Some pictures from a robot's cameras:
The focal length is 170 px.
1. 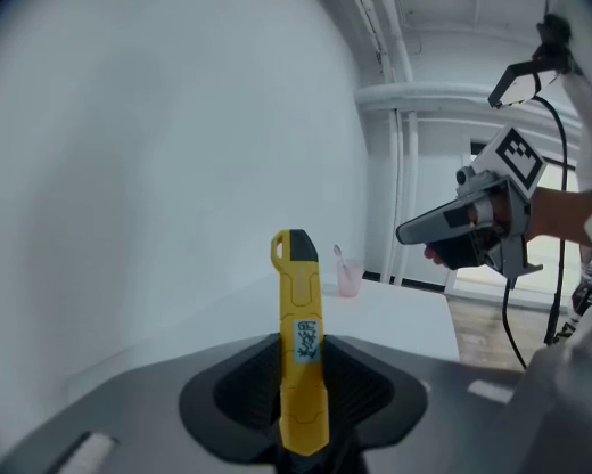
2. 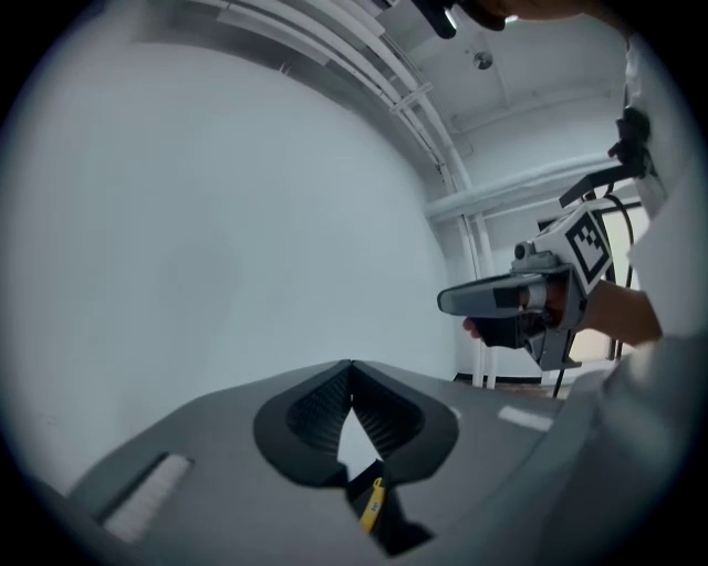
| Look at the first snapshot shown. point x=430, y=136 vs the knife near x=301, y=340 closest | knife near x=301, y=340 |
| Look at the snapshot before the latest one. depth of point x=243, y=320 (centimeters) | 35.3 |
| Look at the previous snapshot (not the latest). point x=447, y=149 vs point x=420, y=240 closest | point x=420, y=240 |
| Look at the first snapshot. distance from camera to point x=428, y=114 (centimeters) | 103.2 |
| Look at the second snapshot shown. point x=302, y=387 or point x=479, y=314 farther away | point x=479, y=314 |
